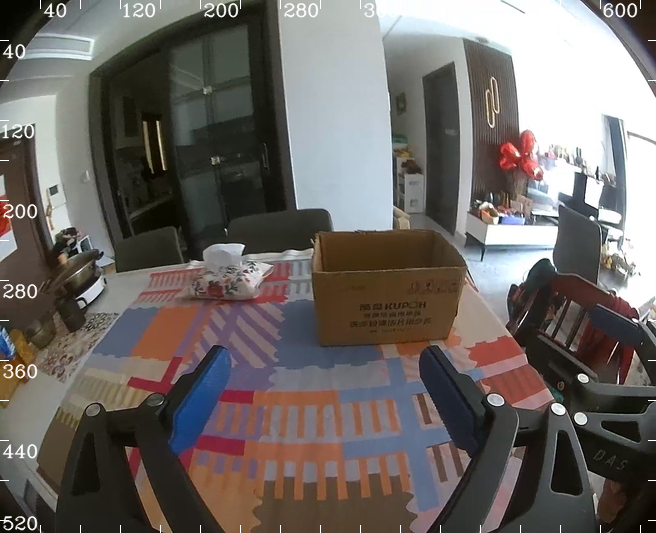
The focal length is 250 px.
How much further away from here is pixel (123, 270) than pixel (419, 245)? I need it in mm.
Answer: 387
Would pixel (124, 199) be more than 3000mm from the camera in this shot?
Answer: No
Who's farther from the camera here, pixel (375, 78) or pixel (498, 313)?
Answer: pixel (498, 313)
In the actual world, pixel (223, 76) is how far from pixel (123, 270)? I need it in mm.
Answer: 1295
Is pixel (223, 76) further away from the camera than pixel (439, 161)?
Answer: No
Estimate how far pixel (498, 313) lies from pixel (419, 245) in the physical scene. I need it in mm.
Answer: 1515
